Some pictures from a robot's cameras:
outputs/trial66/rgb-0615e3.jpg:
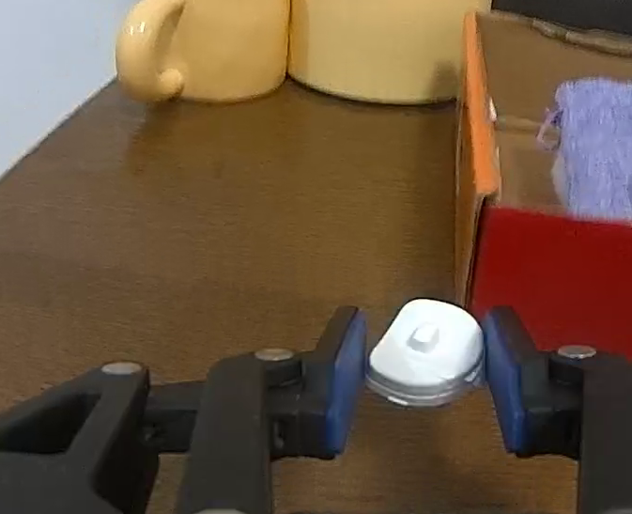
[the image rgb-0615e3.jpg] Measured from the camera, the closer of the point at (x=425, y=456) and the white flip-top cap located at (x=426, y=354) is the white flip-top cap located at (x=426, y=354).
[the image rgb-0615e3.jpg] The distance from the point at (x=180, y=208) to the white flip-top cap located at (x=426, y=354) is 20.2 cm.
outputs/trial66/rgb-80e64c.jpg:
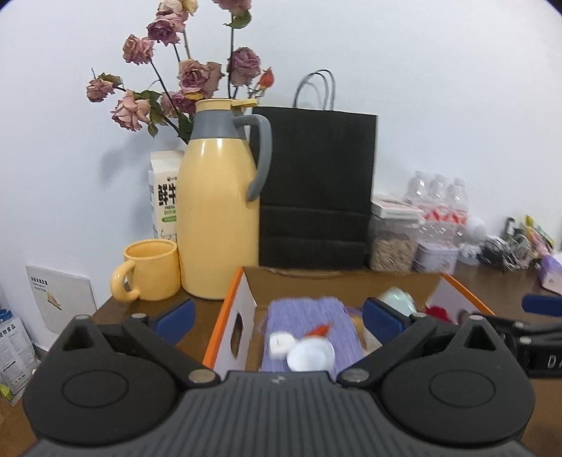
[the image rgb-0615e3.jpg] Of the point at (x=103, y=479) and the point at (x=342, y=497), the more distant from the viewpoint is the point at (x=342, y=497).
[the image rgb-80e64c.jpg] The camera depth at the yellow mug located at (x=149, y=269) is 36.5 cm.
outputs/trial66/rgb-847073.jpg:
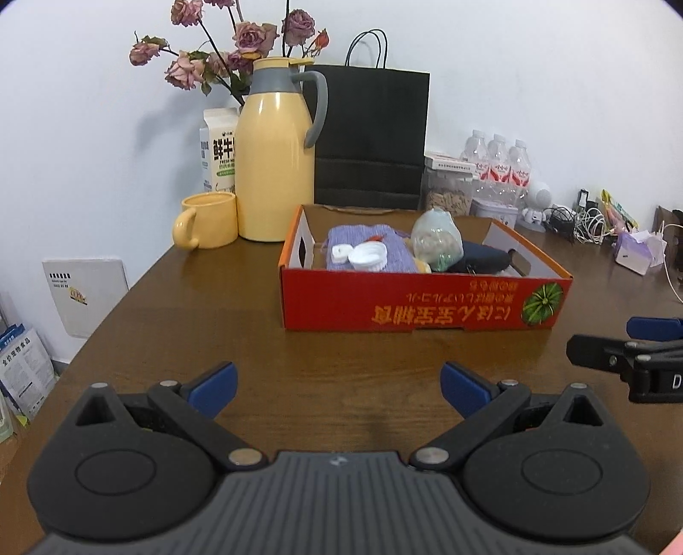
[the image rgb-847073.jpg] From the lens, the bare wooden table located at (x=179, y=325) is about 31.2 cm away.
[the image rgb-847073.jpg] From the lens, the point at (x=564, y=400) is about 7.3 cm away.
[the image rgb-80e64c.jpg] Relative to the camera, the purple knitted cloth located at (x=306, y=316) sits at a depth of 27.5 cm.
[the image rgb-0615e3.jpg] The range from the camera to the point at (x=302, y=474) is 20.0 cm.
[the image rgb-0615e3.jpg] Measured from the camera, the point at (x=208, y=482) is 7.4 cm away.
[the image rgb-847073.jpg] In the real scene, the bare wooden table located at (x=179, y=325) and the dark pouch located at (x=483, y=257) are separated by 34.3 cm, point to point.
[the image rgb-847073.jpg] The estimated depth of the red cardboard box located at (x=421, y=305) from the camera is 30.1 cm.
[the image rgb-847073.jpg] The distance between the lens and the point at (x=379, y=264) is 32.3 cm.
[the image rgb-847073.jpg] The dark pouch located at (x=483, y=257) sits 33.5 cm from the camera.
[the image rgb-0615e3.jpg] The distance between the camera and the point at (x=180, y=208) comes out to 32.1 cm.
